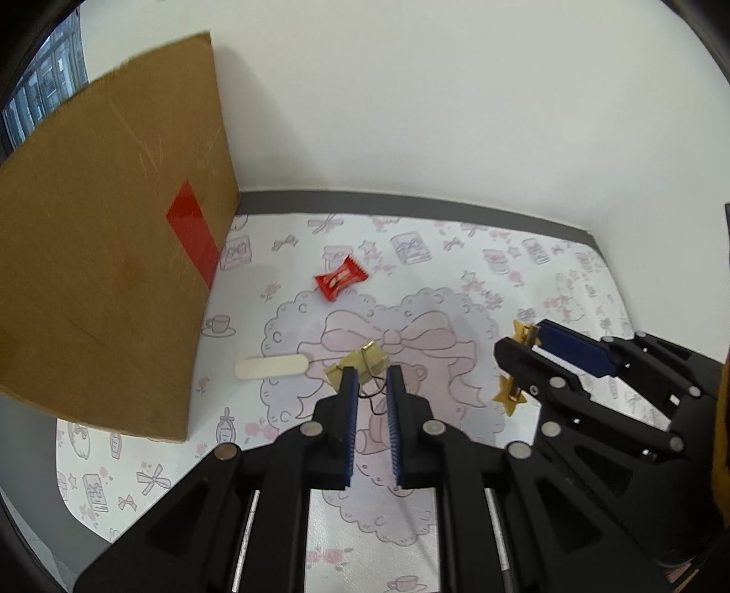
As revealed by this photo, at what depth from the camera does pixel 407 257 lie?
0.299 meters

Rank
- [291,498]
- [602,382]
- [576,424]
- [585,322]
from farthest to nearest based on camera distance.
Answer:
[585,322], [602,382], [576,424], [291,498]

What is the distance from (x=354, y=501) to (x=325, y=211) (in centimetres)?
30.3

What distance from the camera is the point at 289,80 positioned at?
20.6 cm

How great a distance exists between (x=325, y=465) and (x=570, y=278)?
15.80 inches

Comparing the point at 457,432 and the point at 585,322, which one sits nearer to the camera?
the point at 457,432

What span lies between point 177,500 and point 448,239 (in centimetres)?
33.7

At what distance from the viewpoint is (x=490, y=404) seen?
0.745 feet

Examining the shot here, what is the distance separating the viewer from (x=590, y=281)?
1.086 ft

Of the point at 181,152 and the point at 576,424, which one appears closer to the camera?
the point at 576,424

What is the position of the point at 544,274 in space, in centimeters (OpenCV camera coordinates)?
(23.0, -3.6, 32.0)

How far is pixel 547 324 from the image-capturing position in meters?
0.143

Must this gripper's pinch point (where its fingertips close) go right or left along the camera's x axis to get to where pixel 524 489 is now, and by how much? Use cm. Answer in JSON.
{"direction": "right", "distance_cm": 3.7}

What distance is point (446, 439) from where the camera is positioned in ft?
0.235

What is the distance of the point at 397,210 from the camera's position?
33.7cm

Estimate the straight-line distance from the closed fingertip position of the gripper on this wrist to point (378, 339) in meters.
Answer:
0.117

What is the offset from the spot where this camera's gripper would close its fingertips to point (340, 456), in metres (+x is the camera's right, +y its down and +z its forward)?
(-0.009, 0.010, -0.059)

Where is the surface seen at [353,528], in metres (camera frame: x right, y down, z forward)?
(-0.014, 0.176, 0.164)

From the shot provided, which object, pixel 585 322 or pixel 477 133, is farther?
pixel 585 322

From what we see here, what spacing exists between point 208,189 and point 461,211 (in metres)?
0.308

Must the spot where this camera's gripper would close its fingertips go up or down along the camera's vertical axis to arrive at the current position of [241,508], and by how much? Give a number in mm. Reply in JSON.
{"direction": "down", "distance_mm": 20}

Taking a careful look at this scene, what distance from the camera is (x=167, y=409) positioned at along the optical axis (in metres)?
0.157

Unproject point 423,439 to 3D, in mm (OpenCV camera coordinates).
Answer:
(15, 41, 74)

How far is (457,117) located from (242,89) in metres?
0.235

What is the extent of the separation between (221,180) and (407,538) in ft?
1.229

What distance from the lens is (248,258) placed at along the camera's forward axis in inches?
10.77

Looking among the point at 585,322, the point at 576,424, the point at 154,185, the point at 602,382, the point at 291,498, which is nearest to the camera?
the point at 291,498
